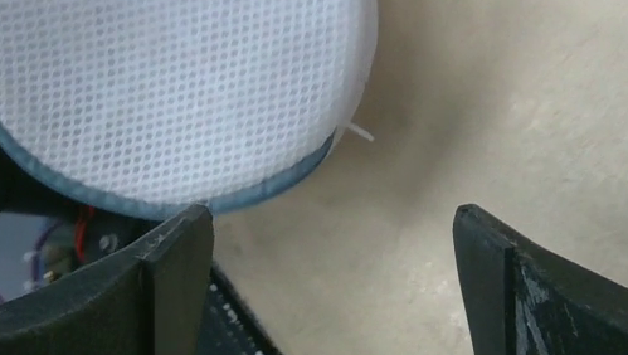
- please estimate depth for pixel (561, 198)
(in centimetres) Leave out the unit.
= 20.2
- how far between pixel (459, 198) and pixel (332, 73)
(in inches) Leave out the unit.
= 3.0
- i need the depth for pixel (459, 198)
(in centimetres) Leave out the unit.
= 23.2
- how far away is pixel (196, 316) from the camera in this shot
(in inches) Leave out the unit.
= 5.3
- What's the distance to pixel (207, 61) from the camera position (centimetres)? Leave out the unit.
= 21.2
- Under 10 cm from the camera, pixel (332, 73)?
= No
